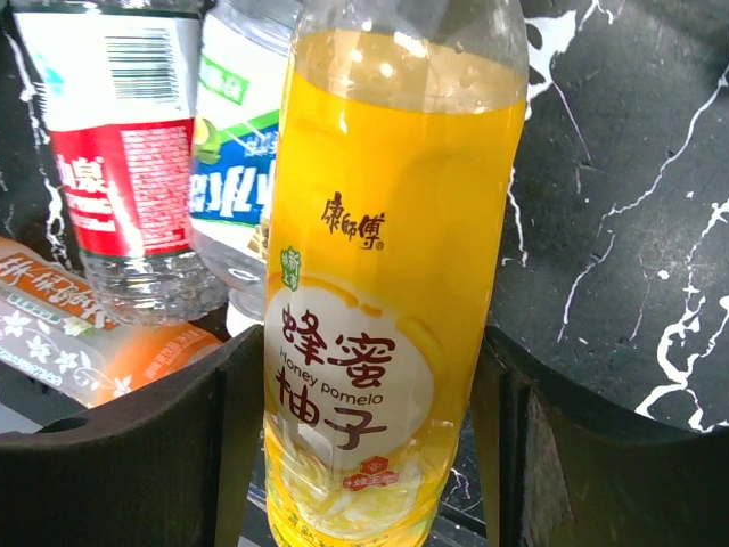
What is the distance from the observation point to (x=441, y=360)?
4.27 inches

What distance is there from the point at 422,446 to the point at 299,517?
1.72 inches

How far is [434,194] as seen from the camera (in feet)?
0.292

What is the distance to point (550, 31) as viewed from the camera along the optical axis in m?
0.169

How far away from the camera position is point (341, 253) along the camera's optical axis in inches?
3.76

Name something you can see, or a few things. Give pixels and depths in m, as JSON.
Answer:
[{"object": "smooth yellow bottle", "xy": [382, 205], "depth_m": 0.090}]

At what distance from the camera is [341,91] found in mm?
86

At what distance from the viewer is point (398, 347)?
0.104m

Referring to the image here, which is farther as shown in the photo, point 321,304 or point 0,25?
point 0,25

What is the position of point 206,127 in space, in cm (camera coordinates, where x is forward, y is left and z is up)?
(16.2, 5.0, 4.7)

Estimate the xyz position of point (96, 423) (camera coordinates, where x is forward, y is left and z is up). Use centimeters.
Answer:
(7.8, 4.1, -2.3)

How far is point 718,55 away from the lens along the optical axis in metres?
0.153

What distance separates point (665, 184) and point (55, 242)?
1.086 ft

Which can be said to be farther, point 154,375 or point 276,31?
point 154,375

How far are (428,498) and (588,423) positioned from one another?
7.5 centimetres

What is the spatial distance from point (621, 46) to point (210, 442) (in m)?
0.174

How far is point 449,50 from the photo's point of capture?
0.270 feet

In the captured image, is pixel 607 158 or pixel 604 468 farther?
pixel 607 158
